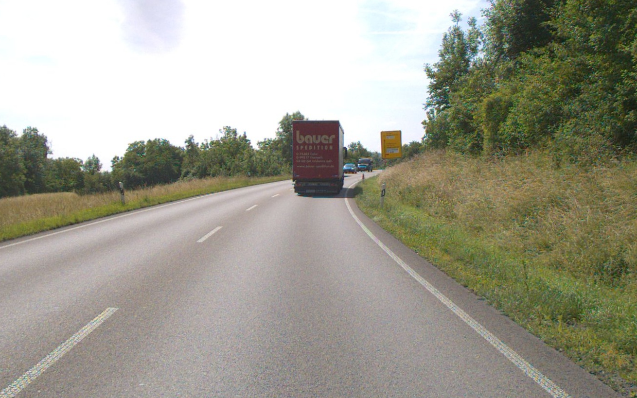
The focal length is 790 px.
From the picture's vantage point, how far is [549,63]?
2600 centimetres

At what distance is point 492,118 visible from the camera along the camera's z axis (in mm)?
29538

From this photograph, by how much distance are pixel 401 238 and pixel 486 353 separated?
1083 cm

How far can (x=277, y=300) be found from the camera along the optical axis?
920 centimetres

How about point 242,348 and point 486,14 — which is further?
point 486,14

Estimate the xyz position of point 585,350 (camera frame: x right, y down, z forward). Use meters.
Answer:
(2.30, 1.24, 6.89)

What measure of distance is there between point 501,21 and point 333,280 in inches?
936

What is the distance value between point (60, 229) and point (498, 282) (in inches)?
494

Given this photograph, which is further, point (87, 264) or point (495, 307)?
point (87, 264)

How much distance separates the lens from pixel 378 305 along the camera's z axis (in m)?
9.06

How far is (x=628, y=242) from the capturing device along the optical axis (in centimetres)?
1188

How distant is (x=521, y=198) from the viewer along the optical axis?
17.7 meters

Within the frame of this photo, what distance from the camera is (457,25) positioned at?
4223 centimetres

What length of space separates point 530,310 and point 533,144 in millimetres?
16562

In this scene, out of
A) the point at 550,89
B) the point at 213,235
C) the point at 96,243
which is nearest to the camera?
the point at 96,243

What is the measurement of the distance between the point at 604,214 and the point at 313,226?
337 inches

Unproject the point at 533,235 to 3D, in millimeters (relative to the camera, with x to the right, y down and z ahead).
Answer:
(4171, 666, 15383)

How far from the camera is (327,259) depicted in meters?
13.4

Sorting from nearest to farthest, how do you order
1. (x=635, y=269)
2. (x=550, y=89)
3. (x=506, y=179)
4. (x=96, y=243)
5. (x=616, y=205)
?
(x=635, y=269) → (x=616, y=205) → (x=96, y=243) → (x=506, y=179) → (x=550, y=89)

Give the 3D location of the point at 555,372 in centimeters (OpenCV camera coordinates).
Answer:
(186, 129, 627)

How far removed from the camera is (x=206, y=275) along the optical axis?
37.2 ft

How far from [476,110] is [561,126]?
646 cm

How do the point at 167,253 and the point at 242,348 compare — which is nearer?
the point at 242,348
